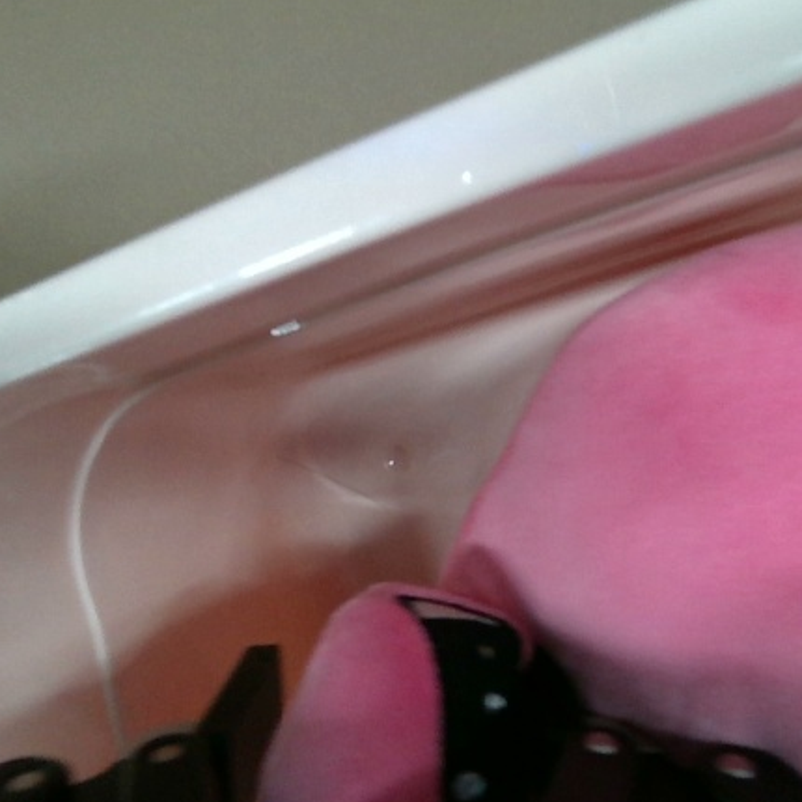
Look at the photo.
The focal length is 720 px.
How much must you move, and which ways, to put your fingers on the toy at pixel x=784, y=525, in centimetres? right: 6.6 centimetres / up: 4.6 centimetres / back: 4.0 centimetres
